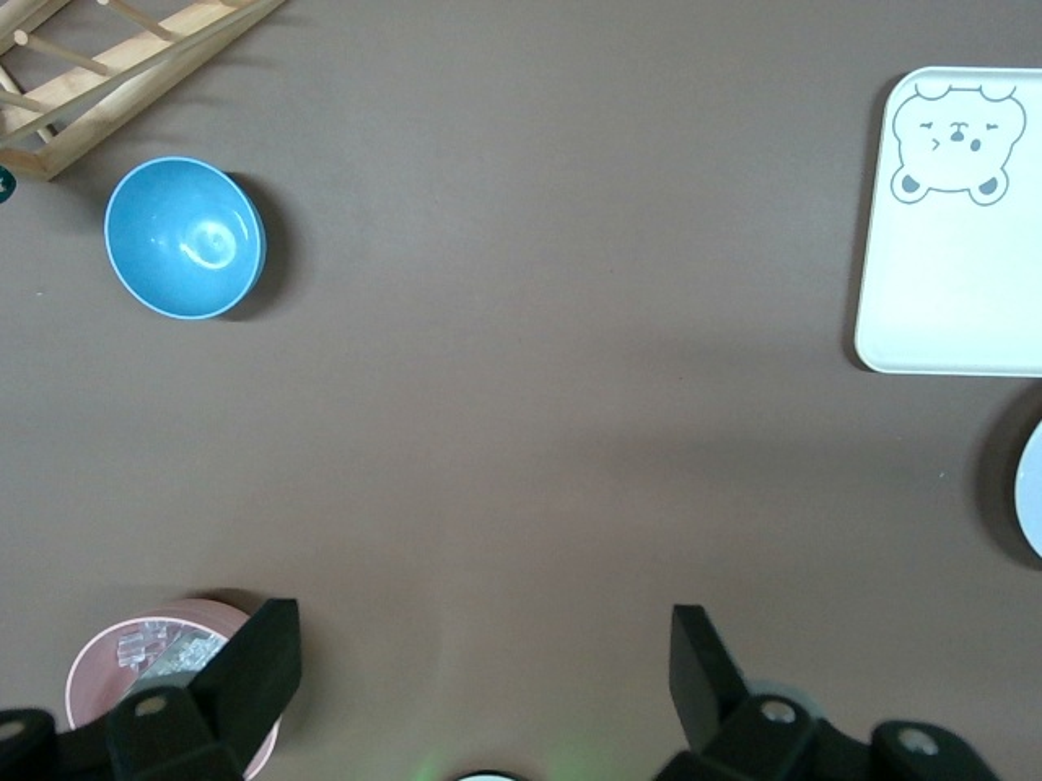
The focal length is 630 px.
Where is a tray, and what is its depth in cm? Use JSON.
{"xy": [950, 305], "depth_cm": 58.4}
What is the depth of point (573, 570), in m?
0.64
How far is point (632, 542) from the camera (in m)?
0.64
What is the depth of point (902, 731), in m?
0.10
